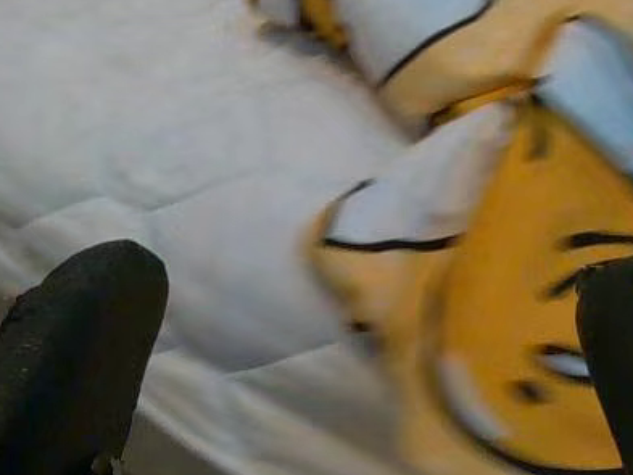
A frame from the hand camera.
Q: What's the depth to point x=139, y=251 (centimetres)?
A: 9.8 centimetres
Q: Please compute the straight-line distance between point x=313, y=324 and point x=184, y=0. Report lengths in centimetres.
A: 35.4 centimetres
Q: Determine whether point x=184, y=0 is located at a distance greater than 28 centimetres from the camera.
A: yes
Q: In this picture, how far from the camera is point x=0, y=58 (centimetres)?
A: 50.6 centimetres
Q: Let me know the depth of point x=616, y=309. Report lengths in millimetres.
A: 88 millimetres
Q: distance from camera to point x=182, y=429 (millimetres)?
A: 390 millimetres
